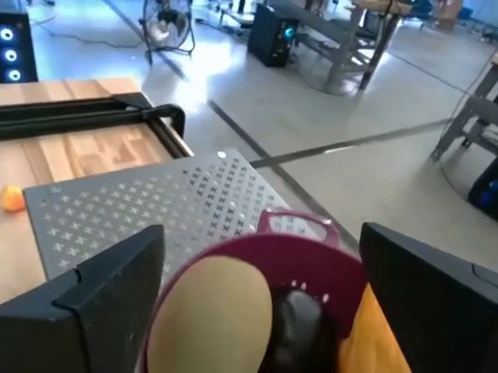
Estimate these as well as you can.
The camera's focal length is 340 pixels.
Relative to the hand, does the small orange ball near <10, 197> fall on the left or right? The small orange ball near <10, 197>? left.
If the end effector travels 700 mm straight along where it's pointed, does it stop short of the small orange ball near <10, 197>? no
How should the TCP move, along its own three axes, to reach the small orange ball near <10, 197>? Move the gripper 290 mm to the left, 104 mm down and 283 mm forward.
